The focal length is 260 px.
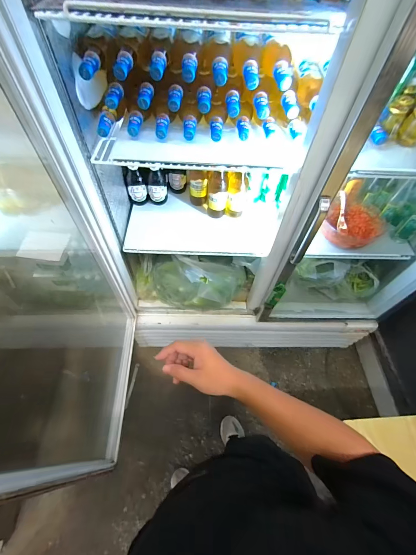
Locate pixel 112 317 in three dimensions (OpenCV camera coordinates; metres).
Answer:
(-0.597, 0.251, 1.598)

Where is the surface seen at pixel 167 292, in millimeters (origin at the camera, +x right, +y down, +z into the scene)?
(-174, 64, 1106)

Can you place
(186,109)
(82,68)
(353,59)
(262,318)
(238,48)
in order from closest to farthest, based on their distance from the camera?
(353,59), (82,68), (238,48), (186,109), (262,318)

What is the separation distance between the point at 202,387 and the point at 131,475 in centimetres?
109.6

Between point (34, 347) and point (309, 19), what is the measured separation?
5.210 feet

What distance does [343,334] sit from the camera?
131.5 centimetres

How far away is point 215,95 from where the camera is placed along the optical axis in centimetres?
69.7

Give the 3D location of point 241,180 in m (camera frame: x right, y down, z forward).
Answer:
(0.115, -0.334, 0.888)

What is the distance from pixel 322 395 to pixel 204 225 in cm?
113.3

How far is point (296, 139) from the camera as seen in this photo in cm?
68.0

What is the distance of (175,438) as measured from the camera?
1246 mm

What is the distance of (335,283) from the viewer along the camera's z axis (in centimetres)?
106.7

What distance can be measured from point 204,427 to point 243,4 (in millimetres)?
1494

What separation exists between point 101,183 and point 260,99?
47.4 centimetres

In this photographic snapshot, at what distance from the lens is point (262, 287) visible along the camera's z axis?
1.041 metres

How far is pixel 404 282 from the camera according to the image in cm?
100.1

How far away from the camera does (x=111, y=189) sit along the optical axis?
2.682ft

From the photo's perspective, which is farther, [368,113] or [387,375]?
[387,375]

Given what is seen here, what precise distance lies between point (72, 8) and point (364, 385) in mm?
1752

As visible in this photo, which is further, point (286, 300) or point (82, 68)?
point (286, 300)

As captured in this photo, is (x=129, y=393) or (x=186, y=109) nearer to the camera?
(x=186, y=109)

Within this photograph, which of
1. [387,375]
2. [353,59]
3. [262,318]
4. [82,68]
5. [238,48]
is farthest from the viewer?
[387,375]

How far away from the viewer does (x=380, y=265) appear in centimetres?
109.8
